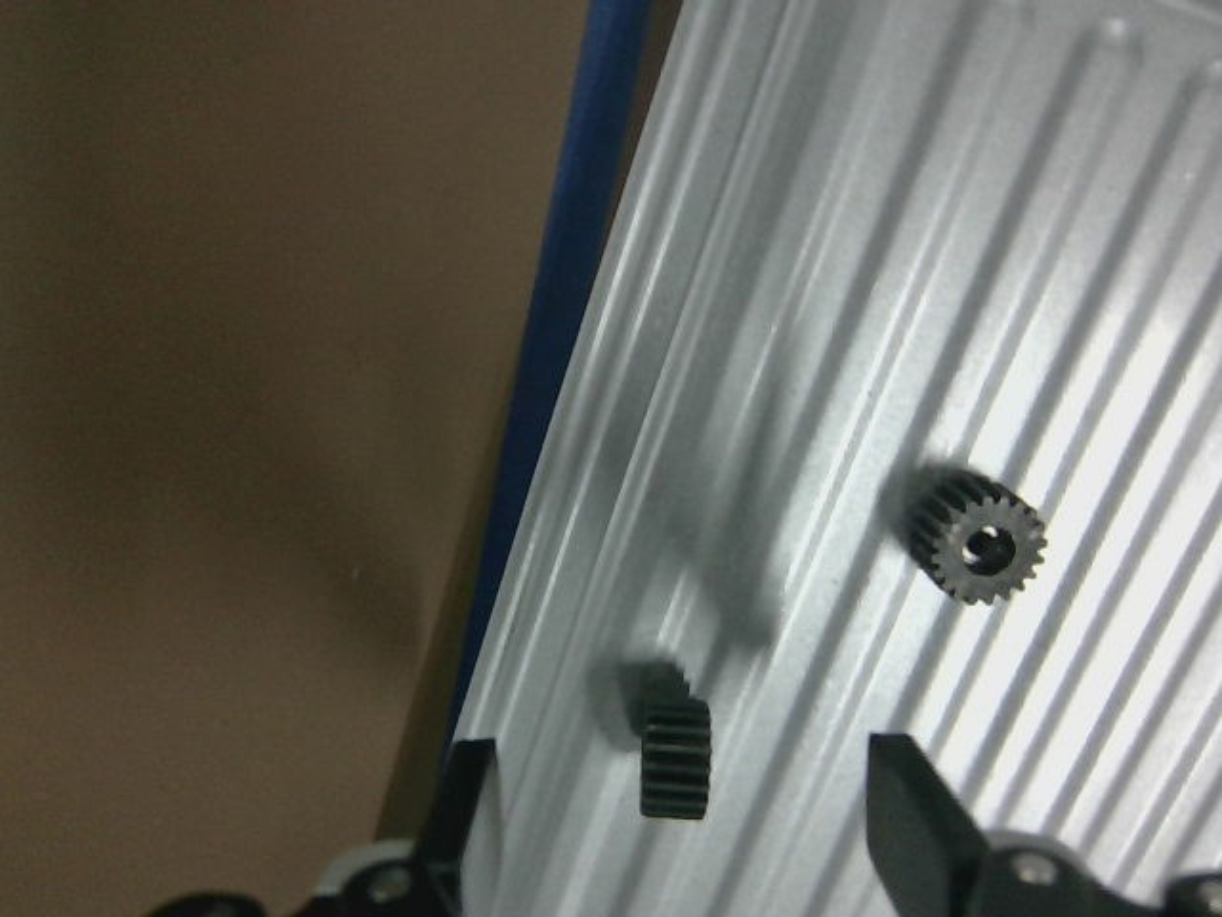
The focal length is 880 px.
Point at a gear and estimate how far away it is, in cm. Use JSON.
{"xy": [978, 543], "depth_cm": 15.8}
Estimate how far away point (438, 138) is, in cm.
14.8
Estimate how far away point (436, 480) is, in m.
0.163
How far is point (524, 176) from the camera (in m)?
0.150
